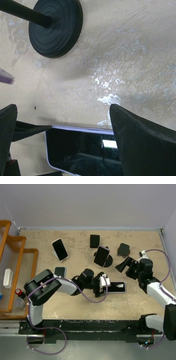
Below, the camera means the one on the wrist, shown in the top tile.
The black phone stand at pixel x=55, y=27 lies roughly 6.2 inches from the fingertips.
